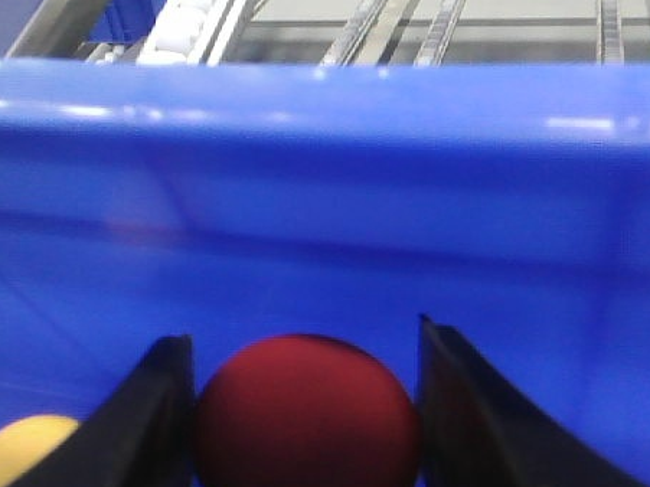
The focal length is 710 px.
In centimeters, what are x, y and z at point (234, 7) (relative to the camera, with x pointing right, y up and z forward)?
(-5.5, 14.3, 42.2)

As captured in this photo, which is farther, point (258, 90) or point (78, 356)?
point (78, 356)

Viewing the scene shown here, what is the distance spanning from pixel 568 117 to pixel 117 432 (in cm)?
7.0

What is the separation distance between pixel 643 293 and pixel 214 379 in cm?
7.0

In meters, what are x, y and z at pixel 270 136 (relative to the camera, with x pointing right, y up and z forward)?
(-0.008, 0.016, 0.106)

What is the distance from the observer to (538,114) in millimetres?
97

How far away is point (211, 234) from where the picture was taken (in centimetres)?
13.5

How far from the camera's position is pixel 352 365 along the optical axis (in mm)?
112

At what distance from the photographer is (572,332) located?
5.28 inches

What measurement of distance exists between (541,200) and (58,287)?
12.2cm

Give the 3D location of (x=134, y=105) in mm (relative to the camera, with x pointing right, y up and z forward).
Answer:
(-31, 22, 112)

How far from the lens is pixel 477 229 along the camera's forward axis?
0.372 ft

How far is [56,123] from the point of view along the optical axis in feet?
0.381

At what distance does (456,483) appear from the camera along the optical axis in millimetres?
98

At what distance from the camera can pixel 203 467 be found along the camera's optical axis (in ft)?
0.348

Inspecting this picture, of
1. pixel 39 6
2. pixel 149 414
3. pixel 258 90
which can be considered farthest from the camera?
pixel 39 6

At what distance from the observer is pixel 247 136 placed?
4.23 inches

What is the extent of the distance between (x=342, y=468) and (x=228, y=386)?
0.068 ft

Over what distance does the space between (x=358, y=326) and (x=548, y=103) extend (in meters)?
0.071

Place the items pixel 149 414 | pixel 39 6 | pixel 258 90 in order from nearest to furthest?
pixel 149 414 → pixel 258 90 → pixel 39 6

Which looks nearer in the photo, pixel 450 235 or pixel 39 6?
pixel 450 235

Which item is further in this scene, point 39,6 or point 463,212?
point 39,6

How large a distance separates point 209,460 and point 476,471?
3.9 centimetres
